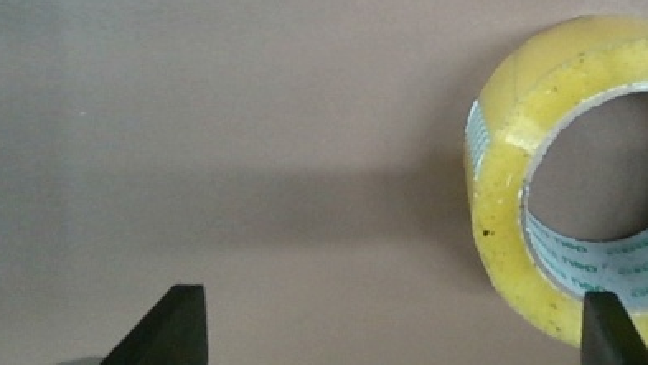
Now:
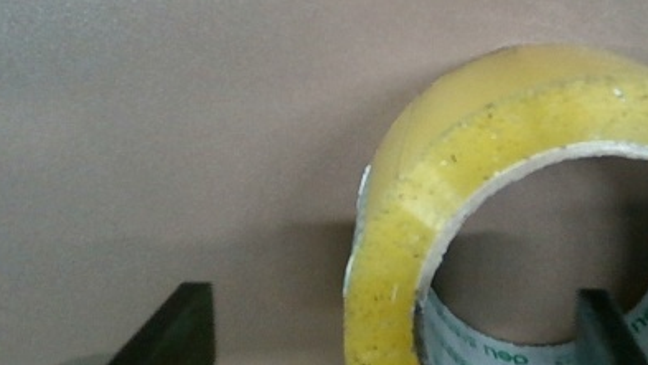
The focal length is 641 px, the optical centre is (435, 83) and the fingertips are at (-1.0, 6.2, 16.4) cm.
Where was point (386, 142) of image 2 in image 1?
[494, 82]
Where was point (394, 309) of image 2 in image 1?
[507, 191]
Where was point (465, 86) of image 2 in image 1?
[557, 42]
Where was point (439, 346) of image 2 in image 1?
[529, 227]
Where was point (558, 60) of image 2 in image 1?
[623, 25]
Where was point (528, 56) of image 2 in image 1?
[600, 22]
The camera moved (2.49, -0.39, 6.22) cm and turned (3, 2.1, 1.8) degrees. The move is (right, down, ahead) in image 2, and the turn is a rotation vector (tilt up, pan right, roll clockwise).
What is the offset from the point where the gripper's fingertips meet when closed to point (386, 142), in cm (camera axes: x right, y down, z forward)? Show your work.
In image 1: (494, 82)
Lens distortion: small
Without the rotation = (494, 82) rotated by (-3, -2.1, -1.8) degrees = (471, 114)
Parallax in x = 471 - 386 = 85 px
Pixels from centre = 471 - 435 = 36 px
Depth = (focal length * move right - pixels from centre * move ahead) / parallax = (641 * 2.49 - 36 * 6.22) / 85 = (1596.09 - 223.92) / 85 = 1372.17 / 85 = 16.1 cm
Right of the camera = (x - centre x) * depth / focal length = (386 - 435) * 16.1 / 641 = -1.2 cm
Down from the camera = (y - centre y) * depth / focal length = (142 - 83) * 16.1 / 641 = 1.5 cm
From the fingertips = (right, down, depth) - fingertips = (-1.2, 1.5, 16.1) - (-1.0, 6.2, 16.4) = (-0.2, -4.7, -0.3) cm
Between the fingers? no
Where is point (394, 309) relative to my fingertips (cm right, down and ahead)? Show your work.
In image 1: (507, 191)
Lens distortion: small
Without the rotation = (507, 191) rotated by (-3, -2.1, -1.8) degrees = (488, 223)
Parallax in x = 488 - 394 = 94 px
Pixels from centre = 488 - 435 = 53 px
Depth = (focal length * move right - pixels from centre * move ahead) / parallax = (641 * 2.49 - 53 * 6.22) / 94 = (1596.09 - 329.66) / 94 = 1266.43 / 94 = 13.5 cm
Right of the camera = (x - centre x) * depth / focal length = (394 - 435) * 13.5 / 641 = -0.9 cm
Down from the camera = (y - centre y) * depth / focal length = (309 - 83) * 13.5 / 641 = 4.8 cm
From the fingertips = (right, down, depth) - fingertips = (-0.9, 4.8, 13.5) - (-1.0, 6.2, 16.4) = (0.1, -1.4, -2.9) cm
Between the fingers? maybe
